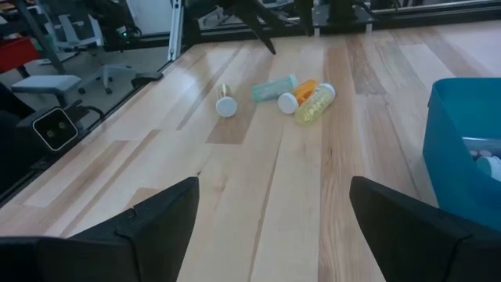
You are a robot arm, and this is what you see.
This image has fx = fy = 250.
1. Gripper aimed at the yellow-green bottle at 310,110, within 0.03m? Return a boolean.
False
